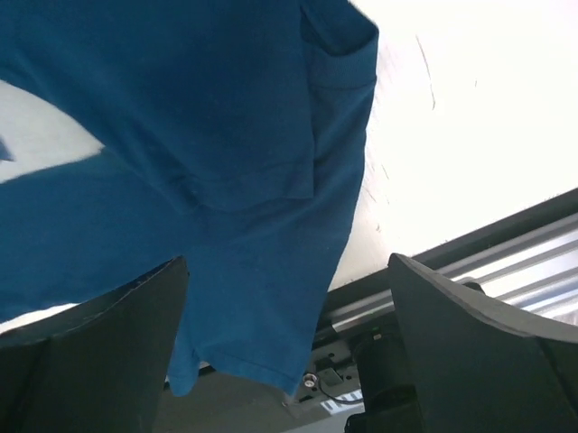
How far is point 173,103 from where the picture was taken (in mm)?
227

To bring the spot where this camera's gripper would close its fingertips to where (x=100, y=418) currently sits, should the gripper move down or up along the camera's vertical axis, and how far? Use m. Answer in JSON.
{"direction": "down", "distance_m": 0.028}

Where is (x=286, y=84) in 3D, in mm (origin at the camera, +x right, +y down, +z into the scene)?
(-2, -86, 222)

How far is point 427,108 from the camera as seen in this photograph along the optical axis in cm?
23.0

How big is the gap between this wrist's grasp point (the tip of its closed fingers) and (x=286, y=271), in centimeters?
15.1

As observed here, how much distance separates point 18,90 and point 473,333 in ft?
0.929

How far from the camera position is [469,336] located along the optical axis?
0.271 feet

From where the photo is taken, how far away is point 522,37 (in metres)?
0.208

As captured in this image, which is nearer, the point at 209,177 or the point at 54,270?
the point at 209,177

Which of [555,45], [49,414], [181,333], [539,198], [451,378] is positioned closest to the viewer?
[49,414]

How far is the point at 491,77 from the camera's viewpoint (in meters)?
0.219

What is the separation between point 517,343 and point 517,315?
0.065 ft

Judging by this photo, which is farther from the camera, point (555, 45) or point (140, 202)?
point (140, 202)

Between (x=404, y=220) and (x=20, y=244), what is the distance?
0.311m

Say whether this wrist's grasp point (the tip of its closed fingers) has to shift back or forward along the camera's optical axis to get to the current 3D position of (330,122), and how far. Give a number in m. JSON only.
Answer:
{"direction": "forward", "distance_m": 0.084}

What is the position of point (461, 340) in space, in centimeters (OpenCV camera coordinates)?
(4.2, 3.0, 8.7)

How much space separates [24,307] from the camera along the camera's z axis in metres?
0.320

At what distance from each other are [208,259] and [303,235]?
0.268 ft

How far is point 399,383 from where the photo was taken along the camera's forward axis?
276 mm

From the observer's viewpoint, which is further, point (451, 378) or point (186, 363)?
point (186, 363)

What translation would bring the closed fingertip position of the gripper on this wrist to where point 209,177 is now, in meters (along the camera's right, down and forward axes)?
(-0.056, -0.049, 0.104)

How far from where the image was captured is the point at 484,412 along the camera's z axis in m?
0.077

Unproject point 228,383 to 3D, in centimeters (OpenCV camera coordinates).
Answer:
(-6.6, 17.5, 37.8)

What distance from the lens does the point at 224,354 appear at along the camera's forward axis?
0.347 metres

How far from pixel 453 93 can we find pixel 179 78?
175 mm

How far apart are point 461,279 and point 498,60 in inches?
6.87

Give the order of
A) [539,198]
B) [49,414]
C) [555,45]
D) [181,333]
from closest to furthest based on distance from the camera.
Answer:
[49,414]
[555,45]
[539,198]
[181,333]
